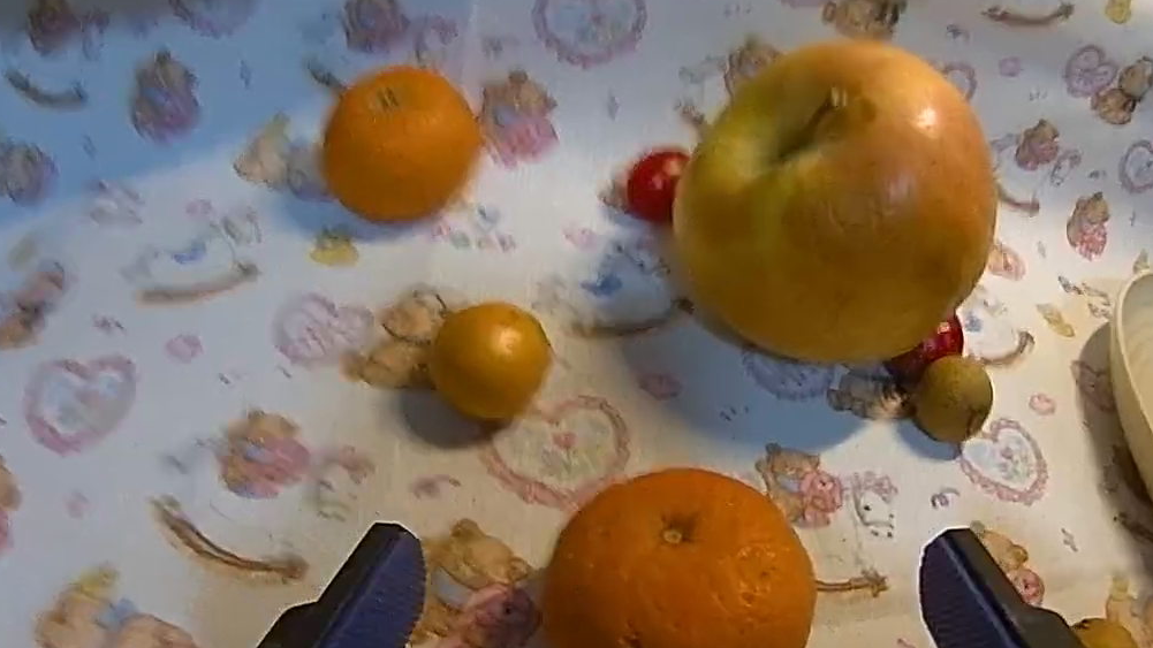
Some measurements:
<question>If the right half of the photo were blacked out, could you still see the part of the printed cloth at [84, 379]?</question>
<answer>yes</answer>
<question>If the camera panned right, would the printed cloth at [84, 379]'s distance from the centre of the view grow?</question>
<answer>yes</answer>
